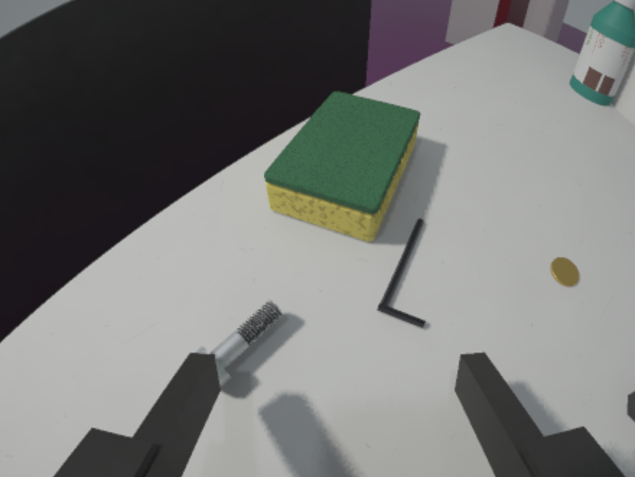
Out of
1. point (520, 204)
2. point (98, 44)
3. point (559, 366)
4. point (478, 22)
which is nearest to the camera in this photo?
point (559, 366)

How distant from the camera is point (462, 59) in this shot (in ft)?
1.16

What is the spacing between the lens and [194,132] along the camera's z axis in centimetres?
54.4

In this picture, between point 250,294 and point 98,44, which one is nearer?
point 250,294

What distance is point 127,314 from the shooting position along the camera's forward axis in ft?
0.57

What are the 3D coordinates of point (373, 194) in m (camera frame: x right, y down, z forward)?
(0.028, -0.022, 0.180)

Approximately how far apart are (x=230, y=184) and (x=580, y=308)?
22.7 cm

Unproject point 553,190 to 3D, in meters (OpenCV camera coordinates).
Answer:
(0.169, -0.034, 0.221)

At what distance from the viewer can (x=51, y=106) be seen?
344 millimetres

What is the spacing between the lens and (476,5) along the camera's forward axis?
1.83 metres

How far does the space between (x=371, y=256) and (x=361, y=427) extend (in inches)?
3.50

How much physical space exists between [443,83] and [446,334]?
254 millimetres

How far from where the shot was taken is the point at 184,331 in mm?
168

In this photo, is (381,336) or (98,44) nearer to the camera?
(381,336)

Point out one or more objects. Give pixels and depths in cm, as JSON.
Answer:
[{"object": "hex key", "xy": [397, 278], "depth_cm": 17.9}, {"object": "bolt", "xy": [243, 338], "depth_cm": 15.1}, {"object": "coin", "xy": [565, 272], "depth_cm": 17.7}, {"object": "sponge", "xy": [344, 165], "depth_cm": 19.4}, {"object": "bottle", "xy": [606, 51], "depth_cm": 26.2}]

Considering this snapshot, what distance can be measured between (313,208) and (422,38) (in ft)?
8.33

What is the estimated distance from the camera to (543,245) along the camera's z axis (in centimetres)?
19.2

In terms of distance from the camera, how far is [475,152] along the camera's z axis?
0.25 m
